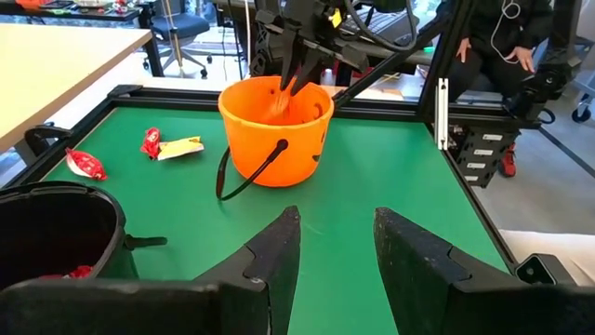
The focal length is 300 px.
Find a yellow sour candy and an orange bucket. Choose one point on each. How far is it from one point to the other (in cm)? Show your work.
Yellow sour candy: at (187, 145), depth ~ 55.1 cm
Orange bucket: at (275, 147), depth ~ 42.4 cm
Gap in the image plane ~ 17.3 cm
Depth gap = 55.1 - 42.4 = 12.7 cm
Total distance = sqrt(gap in the image plane**2 + depth gap**2) = sqrt(17.3**2 + 12.7**2) = 21.5 cm
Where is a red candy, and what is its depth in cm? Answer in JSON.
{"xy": [85, 166], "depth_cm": 49.9}
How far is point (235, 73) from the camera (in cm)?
297.0
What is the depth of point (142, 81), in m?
0.787
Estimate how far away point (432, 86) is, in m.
0.647
